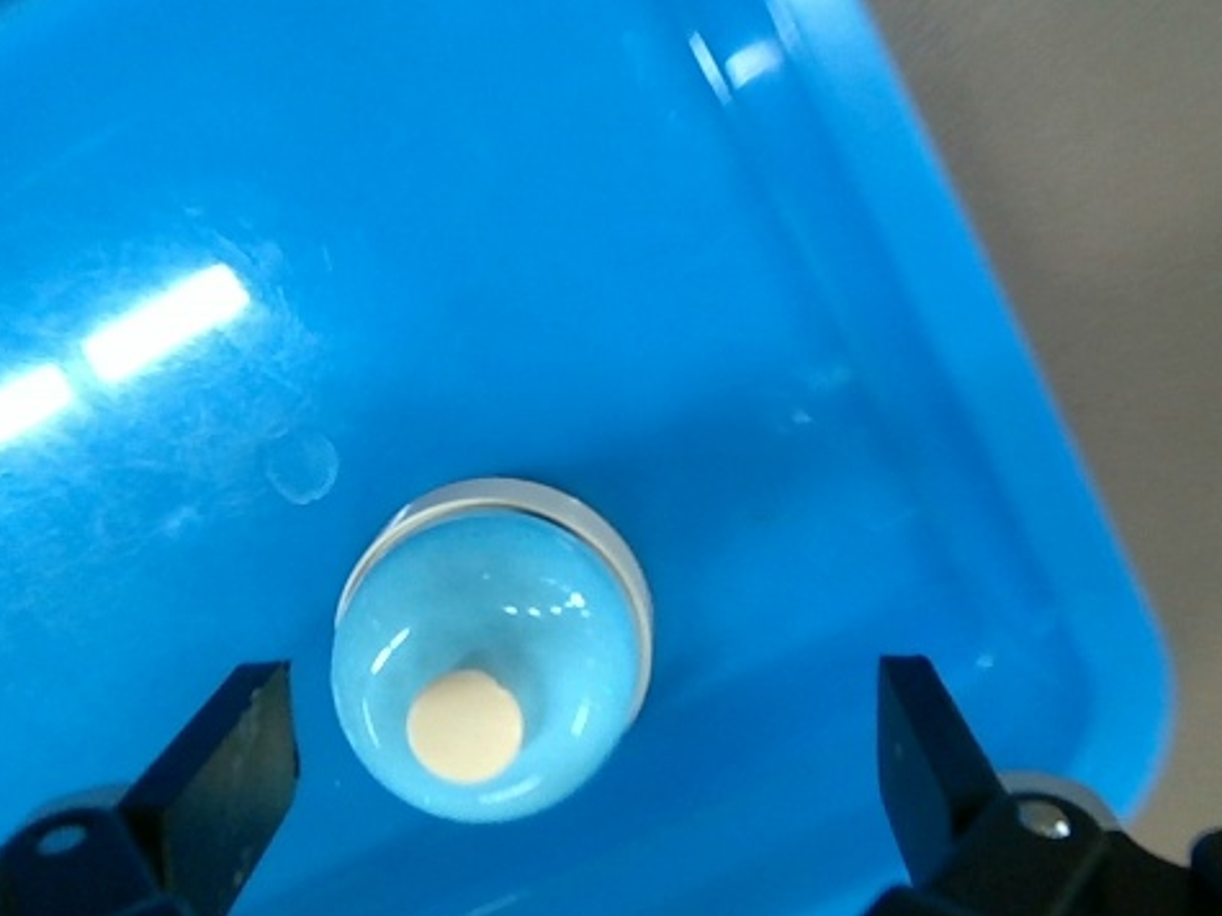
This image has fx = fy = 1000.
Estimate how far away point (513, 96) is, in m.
0.20
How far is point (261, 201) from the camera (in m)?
0.20
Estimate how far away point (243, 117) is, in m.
0.20
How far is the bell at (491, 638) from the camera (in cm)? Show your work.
Physical span ≈ 6.4 cm
Edges: (491, 479), (491, 822)
Span in pixels = 822 − 479 = 343 px
Depth = focal length × physical span / span in pixels = 1000 × 6.4 / 343 = 18.7 cm
